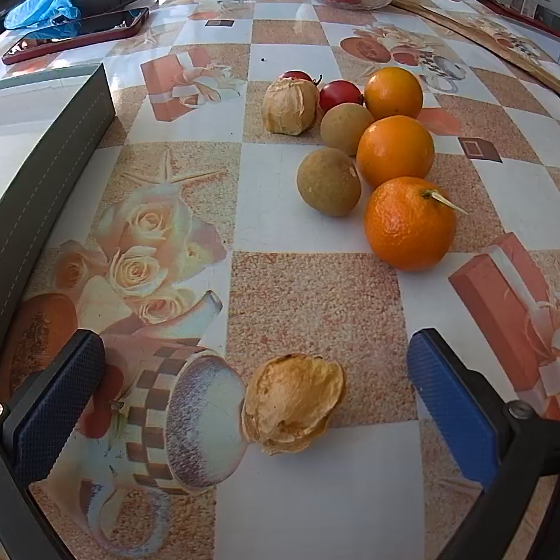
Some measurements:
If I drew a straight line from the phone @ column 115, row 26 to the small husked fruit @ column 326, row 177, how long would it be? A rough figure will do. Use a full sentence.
The segment joining the phone @ column 115, row 26 and the small husked fruit @ column 326, row 177 has a length of 26 centimetres.

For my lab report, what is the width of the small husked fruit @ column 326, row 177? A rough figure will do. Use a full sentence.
Edge to edge, the small husked fruit @ column 326, row 177 spans 2 centimetres.

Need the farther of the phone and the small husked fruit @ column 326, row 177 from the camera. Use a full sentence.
Checking the phone against the small husked fruit @ column 326, row 177, the farther from the camera turns out to be the phone.

